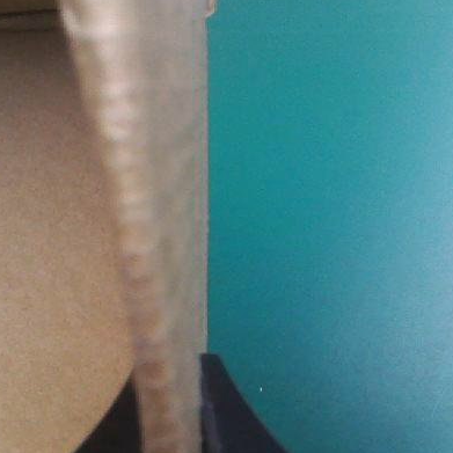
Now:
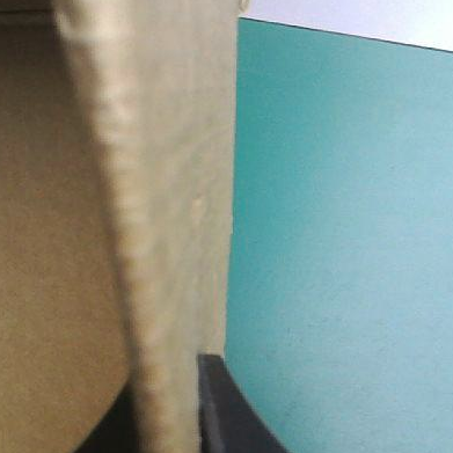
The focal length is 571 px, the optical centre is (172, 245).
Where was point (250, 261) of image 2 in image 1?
[320, 185]
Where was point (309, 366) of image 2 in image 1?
[372, 259]
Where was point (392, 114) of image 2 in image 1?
[438, 41]
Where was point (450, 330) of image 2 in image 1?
out of view
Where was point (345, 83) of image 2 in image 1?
[396, 24]
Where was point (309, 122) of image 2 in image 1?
[365, 62]
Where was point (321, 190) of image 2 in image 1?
[377, 118]
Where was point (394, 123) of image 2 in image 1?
[440, 49]
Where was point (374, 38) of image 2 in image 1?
out of view
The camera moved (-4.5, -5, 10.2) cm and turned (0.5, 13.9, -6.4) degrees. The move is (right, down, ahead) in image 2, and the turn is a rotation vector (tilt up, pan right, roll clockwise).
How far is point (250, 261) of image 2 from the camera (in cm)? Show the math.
Same point in image 1: (320, 185)
Lens distortion: small
Corrected for the turn = (320, 185) rotated by (-0.5, -13.9, 6.4) degrees = (184, 201)
Parallax in x = 184 - 250 = -66 px
Pixels from centre = 184 - 172 = 12 px
Depth = (focal length * move right - pixels from centre * move ahead) / parallax = (571 * (-4.5) - 12 * 10.2) / (-66) = (-2569.5 - 122.4) / (-66) = -2691.9 / (-66) = 40.8 cm
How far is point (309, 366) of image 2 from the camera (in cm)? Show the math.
Same point in image 1: (372, 259)
Lens distortion: small
Corrected for the turn = (372, 259) rotated by (-0.5, -13.9, 6.4) degrees = (223, 277)
Parallax in y = 277 - 366 = -89 px
Pixels from centre = 277 - 245 = 32 px
Depth = (focal length * move down - pixels from centre * move ahead) / parallax = (571 * (-5) - 32 * 10.2) / (-89) = (-2855 - 326.4) / (-89) = -3181.4 / (-89) = 35.7 cm
